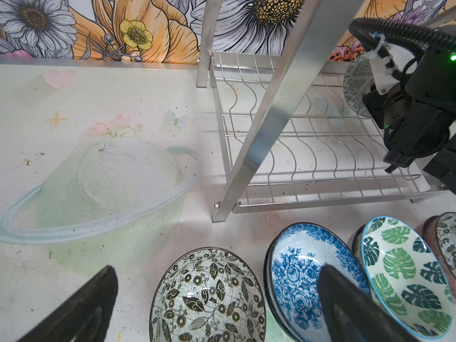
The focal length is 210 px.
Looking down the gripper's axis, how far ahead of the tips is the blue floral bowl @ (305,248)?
approximately 135 millimeters
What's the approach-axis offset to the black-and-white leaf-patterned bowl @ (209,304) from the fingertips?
approximately 93 millimeters
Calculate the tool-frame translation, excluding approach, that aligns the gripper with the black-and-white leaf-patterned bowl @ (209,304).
10 millimeters to the left, 174 millimeters down
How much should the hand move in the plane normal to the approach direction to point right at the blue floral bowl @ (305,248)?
118 millimeters to the right, 133 millimeters down
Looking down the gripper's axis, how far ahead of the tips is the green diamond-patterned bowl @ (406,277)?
approximately 122 millimeters
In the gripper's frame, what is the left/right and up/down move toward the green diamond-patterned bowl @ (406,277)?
258 millimeters to the right, 172 millimeters down
